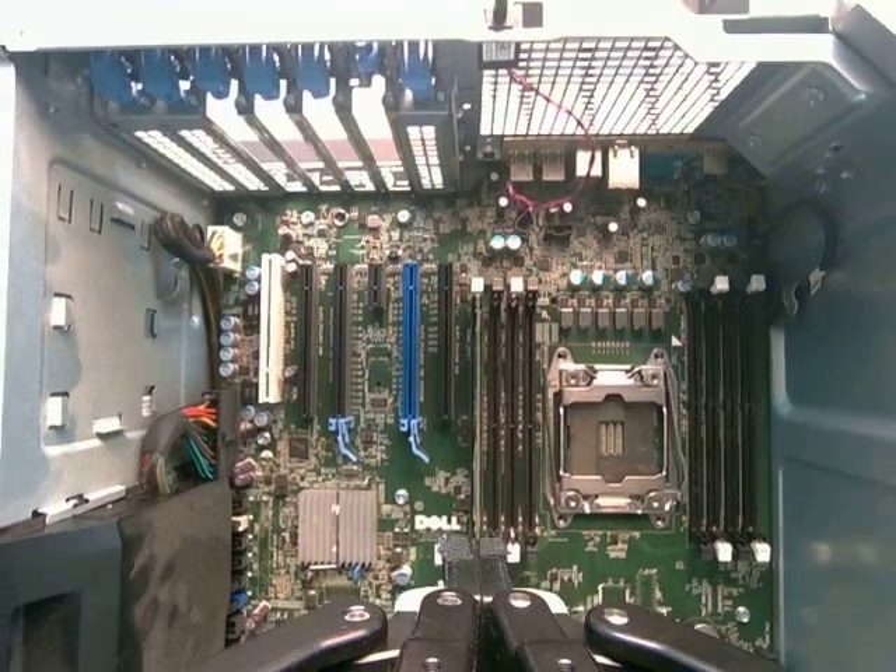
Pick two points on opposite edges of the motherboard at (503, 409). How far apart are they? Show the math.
Physical size ≈ 30.4 cm
Edge pixels: (242, 415), (765, 404)
Size in the image = sqrt((765 - 242)^2 + (415 - 404)^2) = 523 px
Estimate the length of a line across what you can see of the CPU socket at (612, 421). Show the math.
Physical size ≈ 8.5 cm
Edge pixels: (612, 364), (612, 514)
Size in the image = 514 - 364 = 150 px
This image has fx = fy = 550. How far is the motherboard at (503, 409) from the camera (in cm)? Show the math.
Depth = focal length * physical size / size in the image = 550 * 30.4 / 523 = 32.0 cm
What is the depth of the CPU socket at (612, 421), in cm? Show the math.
Depth = focal length * physical size / size in the image = 550 * 8.5 / 150 = 31.2 cm
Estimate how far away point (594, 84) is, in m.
0.237
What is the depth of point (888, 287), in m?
0.231
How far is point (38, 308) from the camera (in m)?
0.202
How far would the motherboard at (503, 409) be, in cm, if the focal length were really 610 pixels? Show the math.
Depth = focal length * physical size / size in the image = 610 * 30.4 / 523 = 35.5 cm
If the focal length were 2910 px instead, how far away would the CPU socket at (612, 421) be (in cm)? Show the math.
Depth = focal length * physical size / size in the image = 2910 * 8.5 / 150 = 164.9 cm
